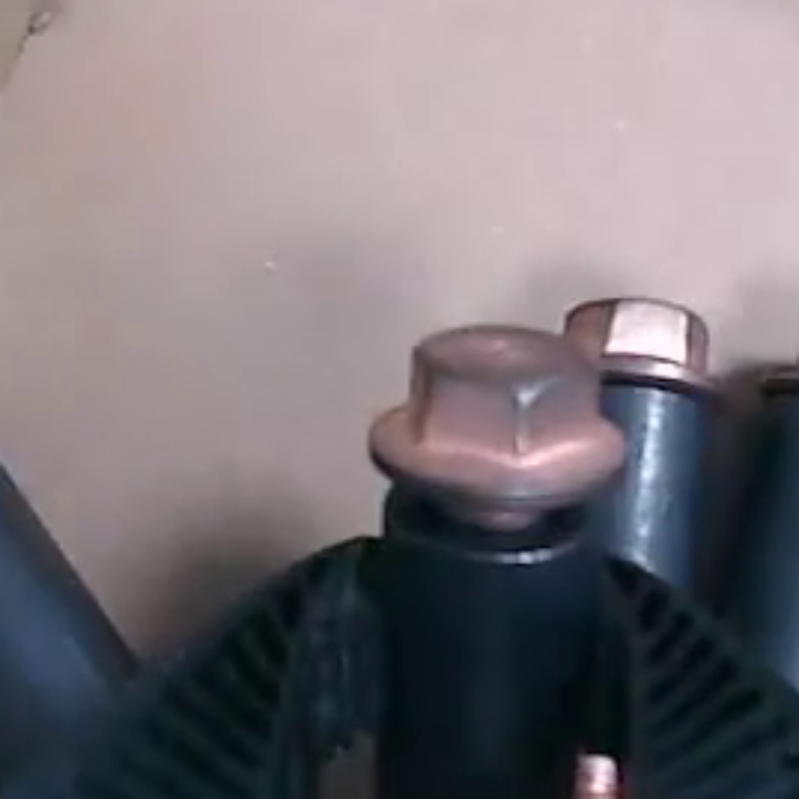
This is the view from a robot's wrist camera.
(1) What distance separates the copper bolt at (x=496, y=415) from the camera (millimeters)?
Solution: 114 millimeters
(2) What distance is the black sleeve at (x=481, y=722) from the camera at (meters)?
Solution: 0.121 meters
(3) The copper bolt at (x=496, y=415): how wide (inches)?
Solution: 0.8 inches
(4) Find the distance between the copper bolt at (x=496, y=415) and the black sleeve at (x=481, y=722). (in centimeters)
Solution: 2.9 centimeters
